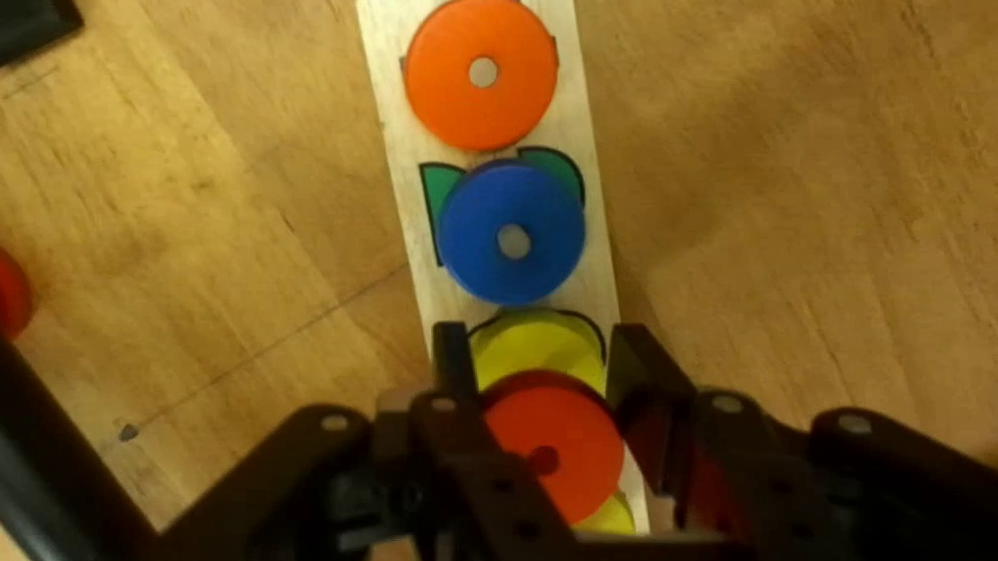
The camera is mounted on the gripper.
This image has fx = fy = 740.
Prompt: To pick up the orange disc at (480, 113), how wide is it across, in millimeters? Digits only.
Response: 37

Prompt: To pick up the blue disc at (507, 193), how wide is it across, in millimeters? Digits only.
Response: 37

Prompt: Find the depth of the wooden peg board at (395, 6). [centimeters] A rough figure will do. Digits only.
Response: 19

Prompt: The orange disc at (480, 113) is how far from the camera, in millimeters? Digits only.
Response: 184

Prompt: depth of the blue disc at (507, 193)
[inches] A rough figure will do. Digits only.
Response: 7

